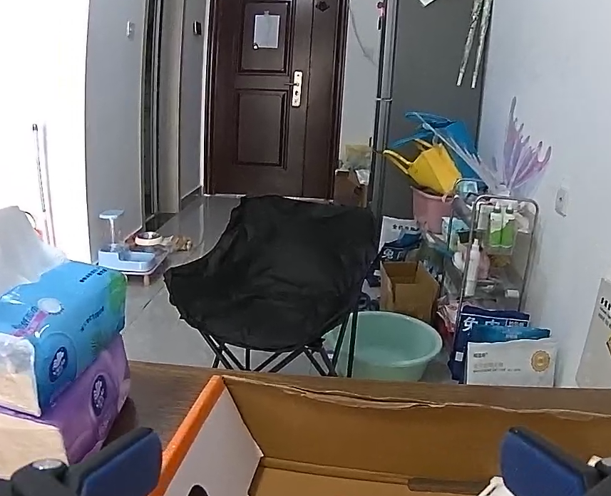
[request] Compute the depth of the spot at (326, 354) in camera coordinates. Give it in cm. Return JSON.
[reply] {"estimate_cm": 161}
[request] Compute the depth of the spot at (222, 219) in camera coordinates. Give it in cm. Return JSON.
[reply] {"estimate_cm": 391}
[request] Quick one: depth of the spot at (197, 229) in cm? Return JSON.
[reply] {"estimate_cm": 361}
